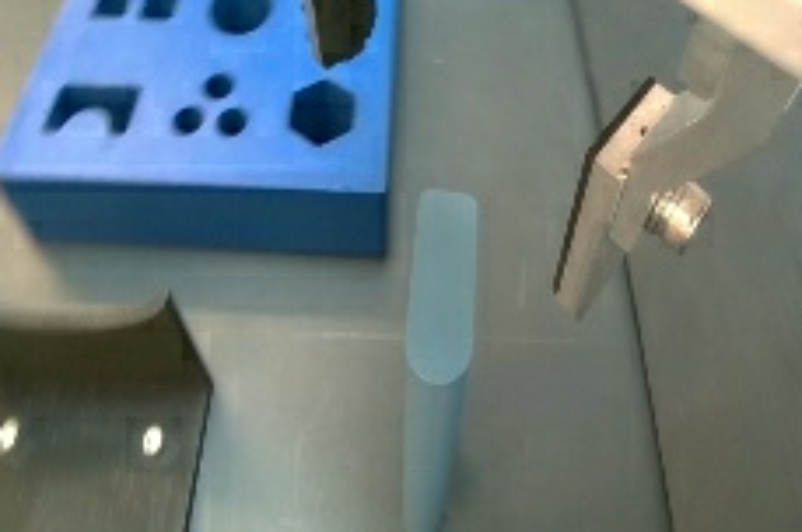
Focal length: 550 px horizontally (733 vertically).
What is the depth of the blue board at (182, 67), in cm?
35.2
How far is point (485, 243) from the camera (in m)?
0.36
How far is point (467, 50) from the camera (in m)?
0.44
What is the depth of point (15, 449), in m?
0.28
